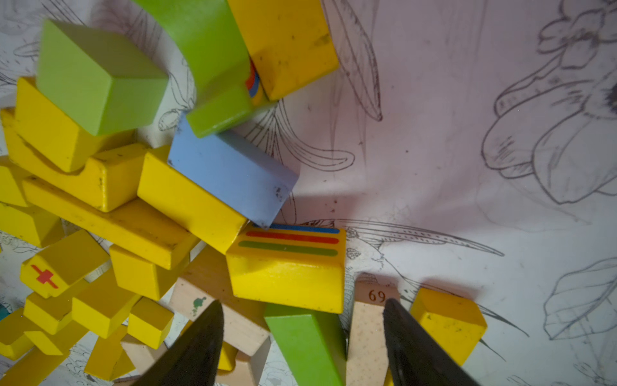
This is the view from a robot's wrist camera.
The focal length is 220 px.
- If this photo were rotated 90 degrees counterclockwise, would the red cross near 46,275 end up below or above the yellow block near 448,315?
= below
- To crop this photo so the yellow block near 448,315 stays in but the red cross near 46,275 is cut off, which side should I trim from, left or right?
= left
